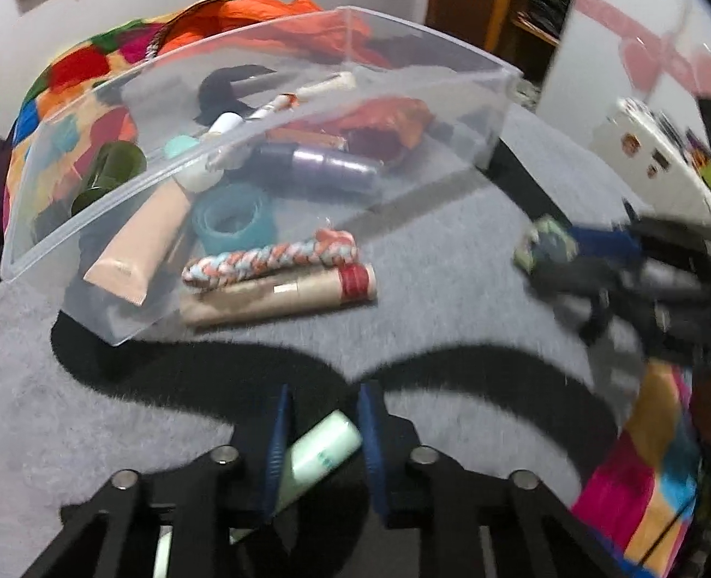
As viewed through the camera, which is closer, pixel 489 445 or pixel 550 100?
pixel 489 445

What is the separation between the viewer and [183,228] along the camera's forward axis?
0.105 metres

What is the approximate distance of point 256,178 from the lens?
4.33 inches

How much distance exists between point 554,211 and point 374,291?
0.149 m

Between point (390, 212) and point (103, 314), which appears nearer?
point (103, 314)

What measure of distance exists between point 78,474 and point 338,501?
0.117 m

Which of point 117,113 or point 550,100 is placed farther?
point 550,100

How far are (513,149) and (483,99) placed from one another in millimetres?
95

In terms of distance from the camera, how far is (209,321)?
0.130 metres

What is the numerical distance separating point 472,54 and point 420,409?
20.0 centimetres

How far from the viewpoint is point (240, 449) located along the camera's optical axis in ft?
0.256

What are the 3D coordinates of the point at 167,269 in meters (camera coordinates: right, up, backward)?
(-0.072, 0.008, -0.115)

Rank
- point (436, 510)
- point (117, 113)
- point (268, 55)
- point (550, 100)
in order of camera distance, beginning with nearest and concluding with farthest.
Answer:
1. point (436, 510)
2. point (117, 113)
3. point (268, 55)
4. point (550, 100)

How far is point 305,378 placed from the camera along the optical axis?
128 millimetres

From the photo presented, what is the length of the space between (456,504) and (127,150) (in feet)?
0.757

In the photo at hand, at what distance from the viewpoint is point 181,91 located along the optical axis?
185mm

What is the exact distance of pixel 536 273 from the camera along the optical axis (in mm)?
142

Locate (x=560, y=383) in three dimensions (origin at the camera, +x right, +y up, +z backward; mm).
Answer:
(96, -42, -129)

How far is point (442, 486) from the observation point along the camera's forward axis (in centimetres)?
6.4

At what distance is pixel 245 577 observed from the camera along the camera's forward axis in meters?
0.082

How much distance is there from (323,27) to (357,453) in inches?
11.44

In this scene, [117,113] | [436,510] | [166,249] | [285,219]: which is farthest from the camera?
[117,113]

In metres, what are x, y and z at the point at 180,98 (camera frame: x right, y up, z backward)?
(-0.121, 0.139, -0.188)
